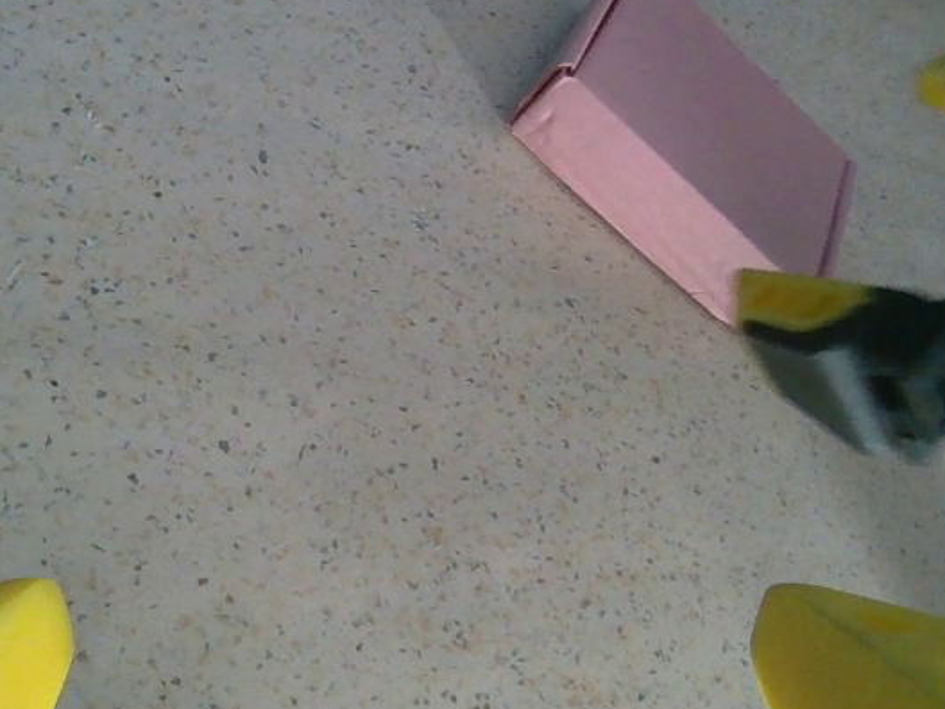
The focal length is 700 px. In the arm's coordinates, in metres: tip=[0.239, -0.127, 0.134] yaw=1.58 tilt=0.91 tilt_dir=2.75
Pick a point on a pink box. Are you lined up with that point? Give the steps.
Pink box: pixel (659, 122)
Spot straight below the gripper: (211, 612)
Offset right in the picture: about 0.152 m
Offset up in the picture: about 0.190 m
Picture right, in the arm's axes = (cos(yaw), sin(yaw)) = (cos(1.58), sin(1.58)) = (-0.009, 1.000)
Picture up, in the arm's axes = (-sin(yaw), cos(yaw)) = (-1.000, -0.009)
Move = offset right * picture right + offset up * picture up = 0.152 * (-0.009, 1.000) + 0.190 * (-1.000, -0.009) = (-0.191, 0.150) m
Goal = tip + move = (0.239, -0.127) + (-0.191, 0.150) = (0.048, 0.023) m
Length of the move = sqrt((-0.191)^2 + 0.150^2) = 0.243 m
Lined up (within 0.02 m)? 0.243 >= 0.02, so no
